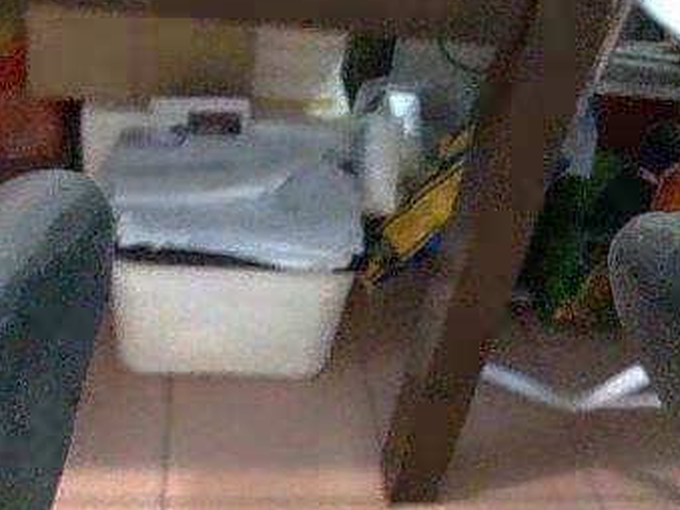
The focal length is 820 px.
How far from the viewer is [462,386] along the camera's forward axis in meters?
0.90

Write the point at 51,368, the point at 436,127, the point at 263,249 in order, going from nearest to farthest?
the point at 51,368 → the point at 263,249 → the point at 436,127

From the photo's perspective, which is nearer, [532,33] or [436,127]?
[532,33]

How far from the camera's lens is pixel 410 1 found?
0.59m

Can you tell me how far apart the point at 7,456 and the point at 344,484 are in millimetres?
1003

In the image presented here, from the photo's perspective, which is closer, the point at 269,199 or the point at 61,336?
the point at 61,336

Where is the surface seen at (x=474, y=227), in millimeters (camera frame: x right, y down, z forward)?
(125, -26, 765)

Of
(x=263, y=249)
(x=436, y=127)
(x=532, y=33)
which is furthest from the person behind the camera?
(x=436, y=127)

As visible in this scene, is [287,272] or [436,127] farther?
[436,127]

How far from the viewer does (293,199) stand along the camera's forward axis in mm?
1048

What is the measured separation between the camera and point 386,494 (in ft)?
3.39

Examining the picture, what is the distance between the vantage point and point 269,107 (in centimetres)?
115.9

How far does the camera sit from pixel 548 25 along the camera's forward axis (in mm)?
627

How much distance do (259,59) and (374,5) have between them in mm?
571

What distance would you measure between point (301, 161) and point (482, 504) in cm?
49.2

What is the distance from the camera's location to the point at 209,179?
1.03m

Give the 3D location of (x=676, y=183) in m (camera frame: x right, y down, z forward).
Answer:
(0.457, -0.098, 1.112)

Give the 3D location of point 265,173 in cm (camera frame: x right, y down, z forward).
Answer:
(-9.6, -10.7, 106.1)

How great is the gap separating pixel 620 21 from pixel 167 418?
73.5cm

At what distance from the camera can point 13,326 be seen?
7.1cm

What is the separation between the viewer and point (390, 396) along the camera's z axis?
45.56 inches

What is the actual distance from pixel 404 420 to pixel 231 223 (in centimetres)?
30.6

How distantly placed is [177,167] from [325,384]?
36.4cm
